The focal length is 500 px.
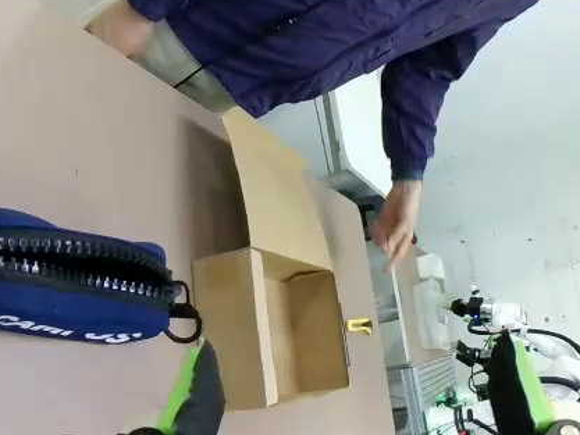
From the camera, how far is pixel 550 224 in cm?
312.9

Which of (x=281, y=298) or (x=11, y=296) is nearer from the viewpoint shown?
(x=11, y=296)

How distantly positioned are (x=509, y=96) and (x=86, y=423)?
9.066 ft

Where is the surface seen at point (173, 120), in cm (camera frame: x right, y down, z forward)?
(-15.4, -12.6, 64.1)

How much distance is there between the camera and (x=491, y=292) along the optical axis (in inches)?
128.12

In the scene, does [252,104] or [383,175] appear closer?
[252,104]

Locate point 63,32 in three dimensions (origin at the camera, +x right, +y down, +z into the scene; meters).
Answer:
(-0.249, -0.197, 0.484)

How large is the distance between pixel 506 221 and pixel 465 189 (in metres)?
0.376

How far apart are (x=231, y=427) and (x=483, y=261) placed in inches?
120.25

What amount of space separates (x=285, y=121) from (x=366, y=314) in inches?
53.90

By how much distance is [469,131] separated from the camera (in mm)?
3029

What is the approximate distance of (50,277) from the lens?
0.323m

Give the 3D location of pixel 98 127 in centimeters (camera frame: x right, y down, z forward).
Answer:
(-20.9, -9.6, 51.3)

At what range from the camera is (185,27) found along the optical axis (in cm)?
69.4

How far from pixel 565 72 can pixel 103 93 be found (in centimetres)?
260.8

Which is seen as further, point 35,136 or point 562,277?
point 562,277

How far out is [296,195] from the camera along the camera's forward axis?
0.761 metres

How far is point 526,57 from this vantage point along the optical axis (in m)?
2.240

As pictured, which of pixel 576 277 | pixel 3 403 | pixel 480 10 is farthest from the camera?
pixel 576 277

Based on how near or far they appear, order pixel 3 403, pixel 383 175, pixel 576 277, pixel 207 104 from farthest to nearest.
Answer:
pixel 576 277 → pixel 383 175 → pixel 207 104 → pixel 3 403

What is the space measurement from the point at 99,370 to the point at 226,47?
0.485 m

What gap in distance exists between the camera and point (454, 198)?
3.440 meters

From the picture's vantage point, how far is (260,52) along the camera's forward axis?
70.8cm
